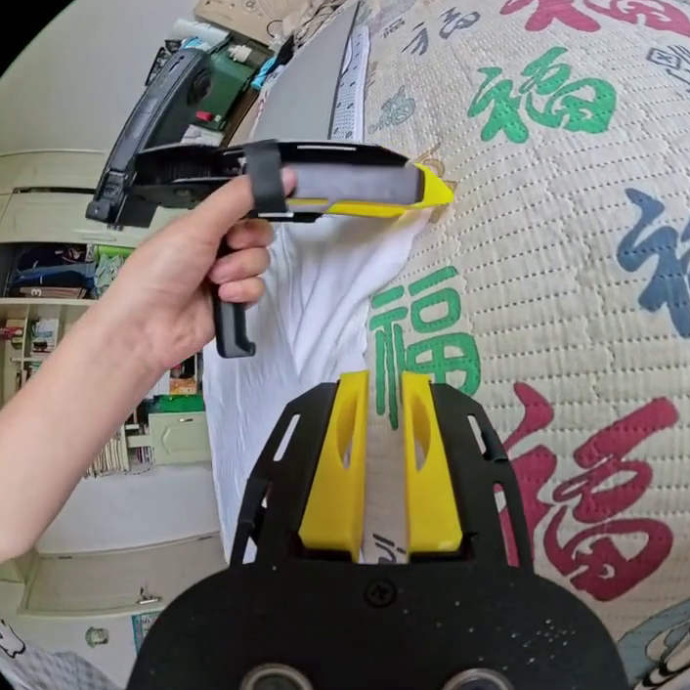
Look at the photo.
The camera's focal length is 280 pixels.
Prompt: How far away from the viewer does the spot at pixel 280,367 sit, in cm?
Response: 34.5

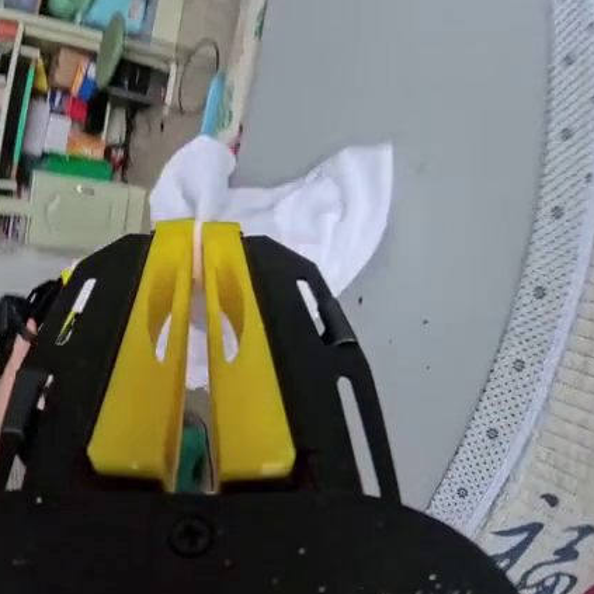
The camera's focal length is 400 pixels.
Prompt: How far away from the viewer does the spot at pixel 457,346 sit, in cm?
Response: 40.7

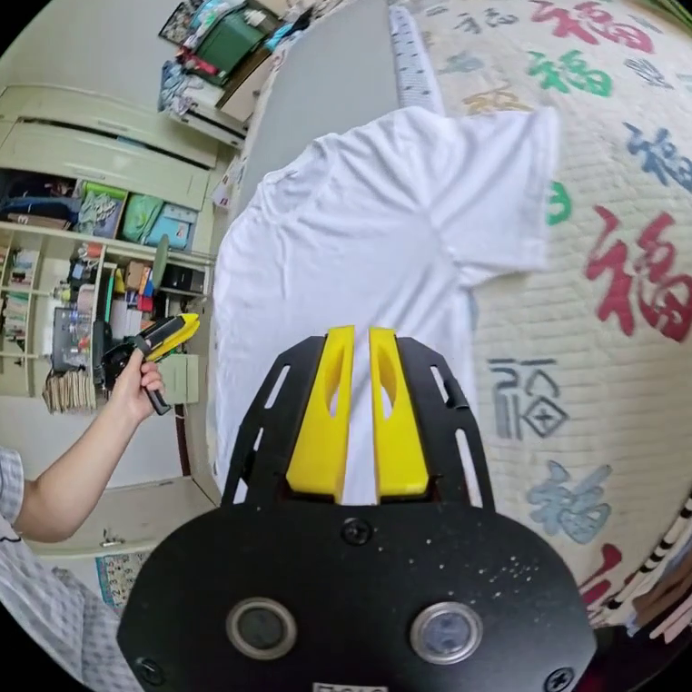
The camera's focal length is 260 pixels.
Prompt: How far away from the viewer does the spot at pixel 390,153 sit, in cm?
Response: 28.7

